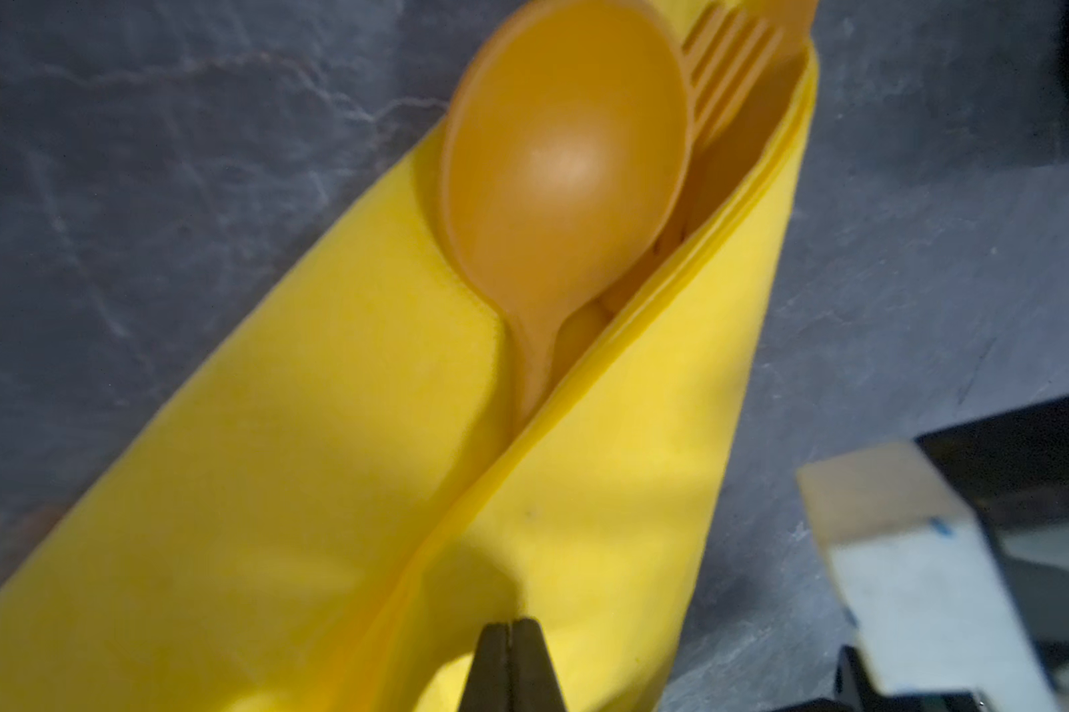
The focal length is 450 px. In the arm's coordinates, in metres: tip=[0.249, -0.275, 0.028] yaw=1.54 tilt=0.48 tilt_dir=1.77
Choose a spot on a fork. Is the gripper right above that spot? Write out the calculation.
Fork: at (727, 68)
Where the gripper would land: (488, 639)
Offset right in the picture: about 0.047 m
Offset up in the picture: about 0.102 m
Picture right, in the arm's axes = (cos(yaw), sin(yaw)) = (cos(1.54), sin(1.54)) = (0.031, 1.000)
Picture up, in the arm's axes = (-sin(yaw), cos(yaw)) = (-1.000, 0.031)
Move = offset right * picture right + offset up * picture up = 0.047 * (0.031, 1.000) + 0.102 * (-1.000, 0.031) = (-0.101, 0.050) m
New position = tip + move = (0.249, -0.275) + (-0.101, 0.050) = (0.148, -0.225) m
Distance to move = sqrt((-0.101)^2 + 0.050^2) = 0.113 m
Lined up (within 0.02 m)? 0.113 >= 0.02, so no
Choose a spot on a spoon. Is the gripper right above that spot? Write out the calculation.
Spoon: at (567, 158)
Where the gripper would land: (488, 639)
Offset right in the picture: about 0.013 m
Offset up in the picture: about 0.088 m
Picture right, in the arm's axes = (cos(yaw), sin(yaw)) = (cos(1.54), sin(1.54)) = (0.031, 1.000)
Picture up, in the arm's axes = (-sin(yaw), cos(yaw)) = (-1.000, 0.031)
Move = offset right * picture right + offset up * picture up = 0.013 * (0.031, 1.000) + 0.088 * (-1.000, 0.031) = (-0.088, 0.016) m
New position = tip + move = (0.249, -0.275) + (-0.088, 0.016) = (0.161, -0.259) m
Distance to move = sqrt((-0.088)^2 + 0.016^2) = 0.089 m
Lined up (within 0.02 m)? 0.089 >= 0.02, so no
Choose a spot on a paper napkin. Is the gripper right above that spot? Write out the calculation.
Paper napkin: at (241, 518)
Where the gripper would land: (488, 639)
Offset right in the picture: about -0.041 m
Offset up in the picture: about 0.037 m
Picture right, in the arm's axes = (cos(yaw), sin(yaw)) = (cos(1.54), sin(1.54)) = (0.031, 1.000)
Picture up, in the arm's axes = (-sin(yaw), cos(yaw)) = (-1.000, 0.031)
Move = offset right * picture right + offset up * picture up = -0.041 * (0.031, 1.000) + 0.037 * (-1.000, 0.031) = (-0.038, -0.040) m
New position = tip + move = (0.249, -0.275) + (-0.038, -0.040) = (0.211, -0.315) m
Distance to move = sqrt((-0.038)^2 + (-0.040)^2) = 0.055 m
Lined up (within 0.02 m)? 0.055 >= 0.02, so no
